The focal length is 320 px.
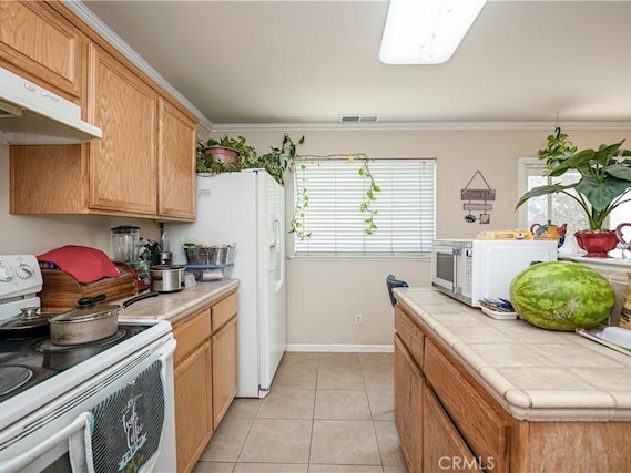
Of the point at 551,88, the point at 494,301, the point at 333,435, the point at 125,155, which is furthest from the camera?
the point at 551,88

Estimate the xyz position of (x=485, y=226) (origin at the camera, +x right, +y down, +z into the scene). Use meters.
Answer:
(1.82, -0.11, 3.36)

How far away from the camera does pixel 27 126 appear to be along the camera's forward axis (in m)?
1.21

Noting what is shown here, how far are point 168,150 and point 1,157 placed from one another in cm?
83

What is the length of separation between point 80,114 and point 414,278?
3.09m

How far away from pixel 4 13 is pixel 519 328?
2.07m

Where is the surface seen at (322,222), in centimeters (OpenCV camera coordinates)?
(7, -16, 346)

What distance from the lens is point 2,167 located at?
142cm

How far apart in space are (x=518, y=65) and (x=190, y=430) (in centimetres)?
306

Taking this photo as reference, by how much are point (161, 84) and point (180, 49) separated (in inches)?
20.1

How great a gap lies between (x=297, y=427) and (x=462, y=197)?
2.70 meters

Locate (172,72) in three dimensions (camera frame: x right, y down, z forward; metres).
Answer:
(-1.04, -1.19, 2.31)

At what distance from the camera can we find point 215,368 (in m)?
1.99

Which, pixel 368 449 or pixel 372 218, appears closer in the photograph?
pixel 368 449

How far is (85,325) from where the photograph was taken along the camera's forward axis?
107cm

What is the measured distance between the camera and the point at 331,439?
2.01 metres

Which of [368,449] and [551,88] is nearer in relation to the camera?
[368,449]

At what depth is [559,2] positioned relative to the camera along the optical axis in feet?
5.23

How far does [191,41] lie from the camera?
192 centimetres

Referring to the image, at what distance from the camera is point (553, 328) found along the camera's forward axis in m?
1.08

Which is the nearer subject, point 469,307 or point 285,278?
point 469,307

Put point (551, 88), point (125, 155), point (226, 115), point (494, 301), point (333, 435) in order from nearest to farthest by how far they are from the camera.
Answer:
point (494, 301)
point (125, 155)
point (333, 435)
point (551, 88)
point (226, 115)

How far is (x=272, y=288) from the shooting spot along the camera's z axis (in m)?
2.74
